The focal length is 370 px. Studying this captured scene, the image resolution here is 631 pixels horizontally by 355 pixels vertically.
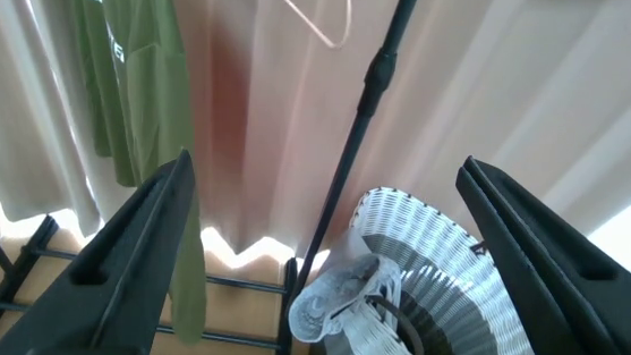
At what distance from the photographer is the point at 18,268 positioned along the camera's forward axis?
861mm

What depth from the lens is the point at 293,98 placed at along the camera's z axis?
0.735m

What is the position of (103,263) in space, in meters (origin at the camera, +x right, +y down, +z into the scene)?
(-0.051, 0.021, 0.085)

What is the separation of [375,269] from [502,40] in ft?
1.485

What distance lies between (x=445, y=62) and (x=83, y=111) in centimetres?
70.6

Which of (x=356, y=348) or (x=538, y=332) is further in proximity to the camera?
(x=356, y=348)

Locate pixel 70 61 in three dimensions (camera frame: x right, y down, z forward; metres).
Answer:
(-0.442, -0.209, 0.646)

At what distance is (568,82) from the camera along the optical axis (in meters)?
0.689

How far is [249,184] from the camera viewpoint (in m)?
0.924

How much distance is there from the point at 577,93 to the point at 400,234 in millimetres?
439

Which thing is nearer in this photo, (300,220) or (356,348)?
(356,348)

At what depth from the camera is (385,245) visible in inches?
35.23

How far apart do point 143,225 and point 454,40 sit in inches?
26.29

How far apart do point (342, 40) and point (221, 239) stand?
2.286 ft

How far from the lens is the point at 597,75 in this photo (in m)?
0.672

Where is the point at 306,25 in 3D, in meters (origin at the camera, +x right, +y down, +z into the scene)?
(-0.016, -0.258, 0.631)

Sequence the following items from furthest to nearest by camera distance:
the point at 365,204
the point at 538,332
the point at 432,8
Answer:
the point at 365,204, the point at 432,8, the point at 538,332

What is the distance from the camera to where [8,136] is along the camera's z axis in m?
0.745

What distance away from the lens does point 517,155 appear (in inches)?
32.07

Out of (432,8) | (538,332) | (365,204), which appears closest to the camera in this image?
(538,332)

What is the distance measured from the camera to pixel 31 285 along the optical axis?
85.0cm

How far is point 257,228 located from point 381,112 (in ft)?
1.669

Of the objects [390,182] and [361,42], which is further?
[390,182]
